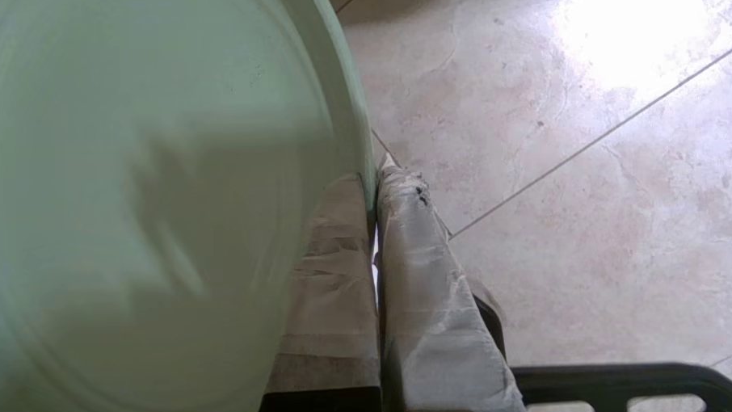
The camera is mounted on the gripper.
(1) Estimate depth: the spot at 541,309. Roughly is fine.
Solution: 0.72 meters.
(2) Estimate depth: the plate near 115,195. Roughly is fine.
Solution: 0.19 meters.
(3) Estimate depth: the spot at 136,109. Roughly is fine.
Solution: 0.18 meters.
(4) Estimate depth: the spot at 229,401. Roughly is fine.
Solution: 0.18 meters.
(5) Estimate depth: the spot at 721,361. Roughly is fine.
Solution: 0.70 meters.
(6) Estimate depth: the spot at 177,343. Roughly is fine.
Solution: 0.19 meters.
